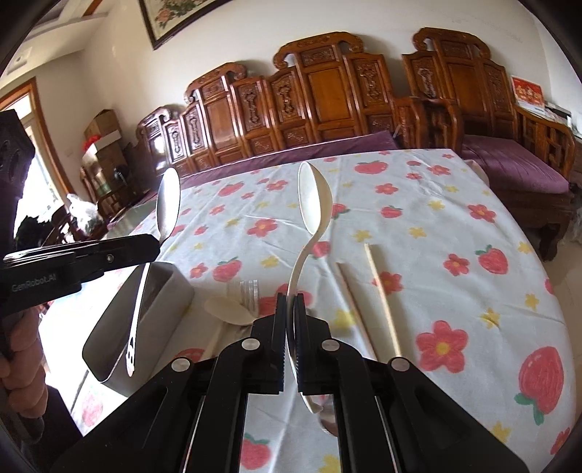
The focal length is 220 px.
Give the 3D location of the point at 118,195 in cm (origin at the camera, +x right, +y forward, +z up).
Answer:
(-147.6, 148.4, 43.2)

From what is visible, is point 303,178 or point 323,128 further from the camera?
point 323,128

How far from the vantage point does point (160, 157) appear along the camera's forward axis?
5.098 feet

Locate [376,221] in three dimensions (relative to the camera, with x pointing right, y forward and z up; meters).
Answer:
(0.132, 0.323, 0.037)

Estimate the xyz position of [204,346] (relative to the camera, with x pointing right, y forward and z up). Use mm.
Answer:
(-102, 237, -121)

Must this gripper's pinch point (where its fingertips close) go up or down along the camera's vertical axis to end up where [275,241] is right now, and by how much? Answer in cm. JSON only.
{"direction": "up", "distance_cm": 4.3}

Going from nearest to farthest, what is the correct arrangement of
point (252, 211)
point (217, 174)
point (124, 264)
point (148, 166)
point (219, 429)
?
point (219, 429)
point (124, 264)
point (252, 211)
point (217, 174)
point (148, 166)

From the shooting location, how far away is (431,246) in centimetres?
25.2

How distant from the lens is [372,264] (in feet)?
0.845

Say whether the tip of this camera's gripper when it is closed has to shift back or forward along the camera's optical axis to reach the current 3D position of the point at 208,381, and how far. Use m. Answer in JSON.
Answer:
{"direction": "back", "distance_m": 0.063}

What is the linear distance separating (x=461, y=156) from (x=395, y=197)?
46.2 centimetres

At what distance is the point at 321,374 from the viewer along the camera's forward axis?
0.226 ft

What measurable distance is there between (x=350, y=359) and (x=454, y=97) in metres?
1.360

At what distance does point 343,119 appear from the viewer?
3.409 feet

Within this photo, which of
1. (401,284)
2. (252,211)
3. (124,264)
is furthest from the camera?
(252,211)

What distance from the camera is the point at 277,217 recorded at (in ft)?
1.348

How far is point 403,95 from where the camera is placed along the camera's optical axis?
34.72 inches

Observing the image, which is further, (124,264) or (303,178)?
(303,178)

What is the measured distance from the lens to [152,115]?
1.356 meters

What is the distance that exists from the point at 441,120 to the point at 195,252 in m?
0.896

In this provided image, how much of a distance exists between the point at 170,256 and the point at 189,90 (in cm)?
140.9

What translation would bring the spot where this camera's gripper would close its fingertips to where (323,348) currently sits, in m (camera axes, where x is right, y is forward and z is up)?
(0.012, -0.052, -0.002)

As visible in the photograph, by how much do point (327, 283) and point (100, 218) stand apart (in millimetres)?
1984

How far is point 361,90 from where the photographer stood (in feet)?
3.046

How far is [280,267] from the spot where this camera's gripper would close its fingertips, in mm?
179

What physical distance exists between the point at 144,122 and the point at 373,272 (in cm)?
208.6

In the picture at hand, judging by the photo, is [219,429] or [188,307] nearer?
[219,429]
